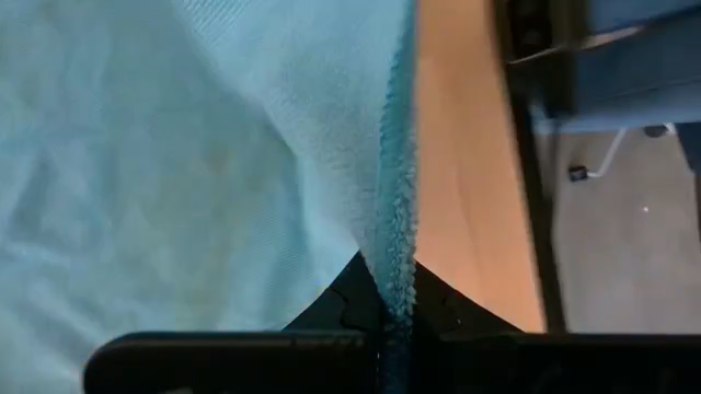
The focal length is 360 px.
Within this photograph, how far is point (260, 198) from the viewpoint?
21.7 cm

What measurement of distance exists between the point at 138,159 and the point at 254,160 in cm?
6.5

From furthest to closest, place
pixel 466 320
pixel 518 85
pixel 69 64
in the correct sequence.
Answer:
pixel 518 85, pixel 69 64, pixel 466 320

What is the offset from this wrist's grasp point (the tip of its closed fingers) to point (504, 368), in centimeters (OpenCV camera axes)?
(0.7, 0.0, -7.0)

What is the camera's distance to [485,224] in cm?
26.7

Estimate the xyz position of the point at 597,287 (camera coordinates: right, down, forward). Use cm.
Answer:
(95.1, 34.0, 136.6)

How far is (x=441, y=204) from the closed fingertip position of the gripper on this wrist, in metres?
0.157

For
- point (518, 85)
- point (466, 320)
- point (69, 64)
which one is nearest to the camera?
point (466, 320)

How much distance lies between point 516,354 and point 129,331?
0.782 feet

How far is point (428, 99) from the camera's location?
24.6 cm

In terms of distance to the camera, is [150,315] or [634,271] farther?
[634,271]

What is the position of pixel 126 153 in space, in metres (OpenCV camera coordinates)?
(-0.130, -0.026, 0.201)

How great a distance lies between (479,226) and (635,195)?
4.916 feet

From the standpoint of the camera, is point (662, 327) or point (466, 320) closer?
point (466, 320)

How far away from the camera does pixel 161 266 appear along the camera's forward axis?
0.212 meters

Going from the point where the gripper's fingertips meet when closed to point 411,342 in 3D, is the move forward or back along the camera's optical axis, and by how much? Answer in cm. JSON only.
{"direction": "back", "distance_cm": 3.8}

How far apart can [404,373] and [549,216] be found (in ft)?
0.845

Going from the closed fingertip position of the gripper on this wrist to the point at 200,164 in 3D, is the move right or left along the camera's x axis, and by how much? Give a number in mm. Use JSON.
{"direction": "left", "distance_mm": 101}

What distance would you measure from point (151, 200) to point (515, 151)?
0.252 meters

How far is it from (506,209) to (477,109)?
79 millimetres

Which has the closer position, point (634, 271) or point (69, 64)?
point (69, 64)

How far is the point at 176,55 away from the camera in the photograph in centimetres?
20.2

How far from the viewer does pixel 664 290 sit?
4.840 feet

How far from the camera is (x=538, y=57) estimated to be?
9.36 inches

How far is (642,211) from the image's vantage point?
139.1 cm

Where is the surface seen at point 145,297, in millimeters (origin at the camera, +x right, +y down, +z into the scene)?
(-125, 58, 211)

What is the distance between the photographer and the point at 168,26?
199mm
